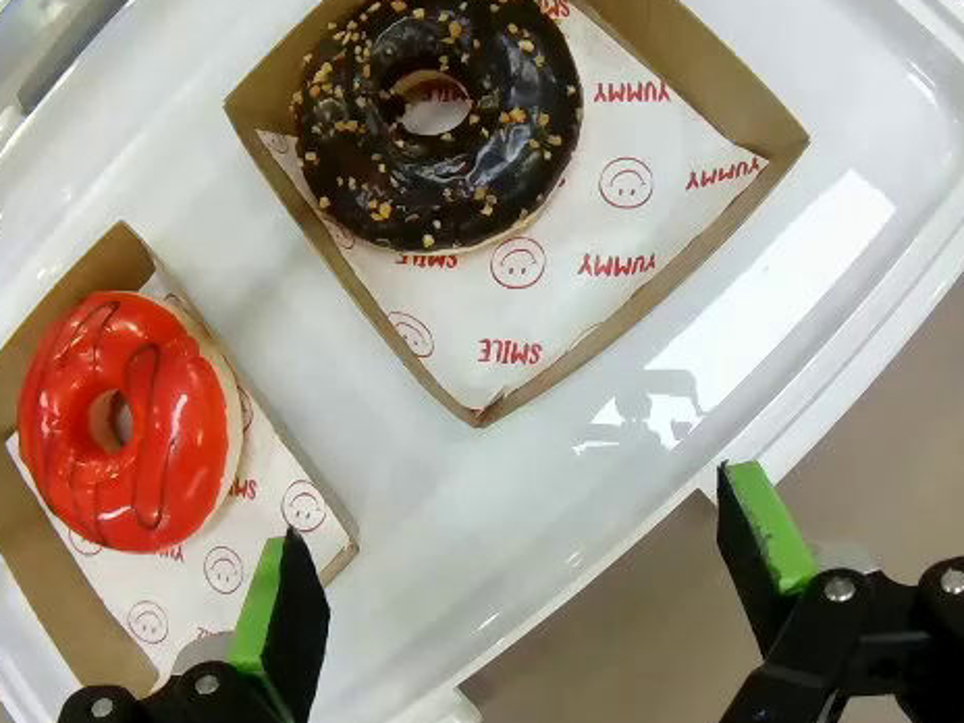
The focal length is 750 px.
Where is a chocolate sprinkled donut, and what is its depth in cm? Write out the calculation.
Position in the image: (410, 192)
Endpoints: (298, 129), (579, 94)
Size in pixels = sqrt((579 - 298)^2 + (129 - 94)^2) = 283 px
Physical size ≈ 8.9 cm
Depth = focal length * physical size / size in pixels = 750 * 8.9 / 283 = 23.6 cm
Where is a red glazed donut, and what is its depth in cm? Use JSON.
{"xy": [138, 495], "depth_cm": 23.2}
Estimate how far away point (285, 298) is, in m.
0.250
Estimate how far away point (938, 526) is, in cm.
20.5
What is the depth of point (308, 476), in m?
0.234
